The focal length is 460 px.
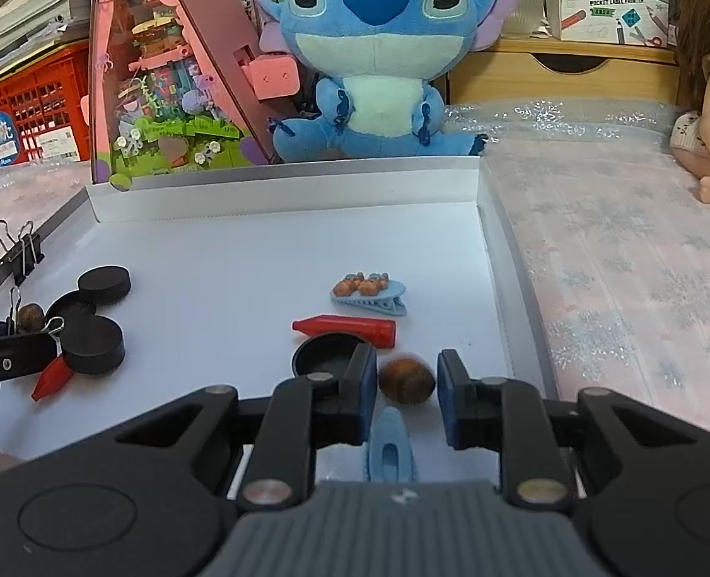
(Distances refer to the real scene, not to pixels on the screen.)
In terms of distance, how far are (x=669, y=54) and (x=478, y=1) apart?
202 mm

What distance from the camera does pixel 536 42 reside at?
0.366 m

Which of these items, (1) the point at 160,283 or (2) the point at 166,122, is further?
(2) the point at 166,122

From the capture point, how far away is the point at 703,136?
28.4 centimetres

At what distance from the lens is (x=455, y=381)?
108mm

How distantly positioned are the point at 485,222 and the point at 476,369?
0.344 feet

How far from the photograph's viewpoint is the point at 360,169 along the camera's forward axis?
0.295m

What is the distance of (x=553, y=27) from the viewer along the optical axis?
36.5 centimetres

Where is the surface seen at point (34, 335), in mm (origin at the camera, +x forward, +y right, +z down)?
(196, -161, 27)

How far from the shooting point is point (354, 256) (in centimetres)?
26.2

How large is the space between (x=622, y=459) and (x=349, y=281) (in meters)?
0.176

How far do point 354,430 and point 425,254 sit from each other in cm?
17.3

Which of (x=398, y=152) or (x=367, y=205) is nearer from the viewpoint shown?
(x=367, y=205)

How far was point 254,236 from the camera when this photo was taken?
293mm

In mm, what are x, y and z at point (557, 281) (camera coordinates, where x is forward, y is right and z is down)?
(228, 104, -2)

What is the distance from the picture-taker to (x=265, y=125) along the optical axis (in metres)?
0.367

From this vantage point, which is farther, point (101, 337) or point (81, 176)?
point (81, 176)

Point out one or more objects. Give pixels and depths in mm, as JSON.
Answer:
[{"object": "red cap", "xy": [348, 324], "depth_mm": 204}, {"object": "brown nut", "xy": [407, 379], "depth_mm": 165}]
